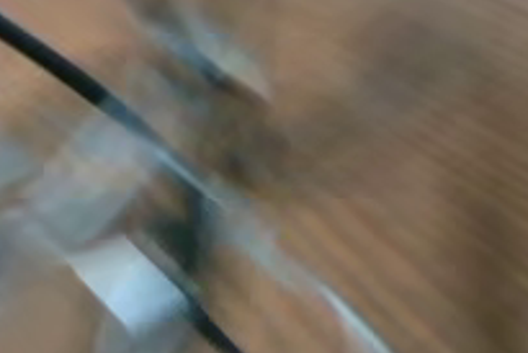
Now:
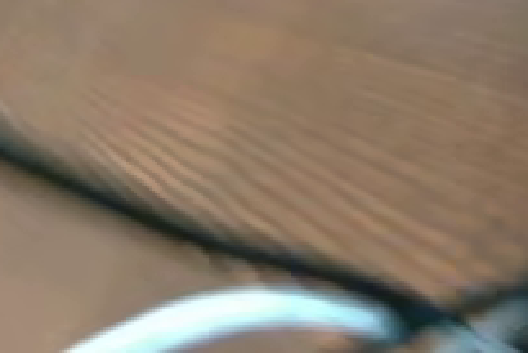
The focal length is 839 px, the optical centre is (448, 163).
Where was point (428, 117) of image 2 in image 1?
[285, 67]
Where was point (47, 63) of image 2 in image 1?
out of view
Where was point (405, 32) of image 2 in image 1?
out of view
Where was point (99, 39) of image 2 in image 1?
out of view
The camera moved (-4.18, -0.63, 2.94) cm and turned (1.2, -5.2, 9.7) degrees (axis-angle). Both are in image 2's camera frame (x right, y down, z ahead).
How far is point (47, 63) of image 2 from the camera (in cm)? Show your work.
In image 1: out of view, so can't triangulate
Depth ≈ 70.4 cm
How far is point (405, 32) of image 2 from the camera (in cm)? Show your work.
In image 1: out of view, so can't triangulate
Depth ≈ 44.9 cm
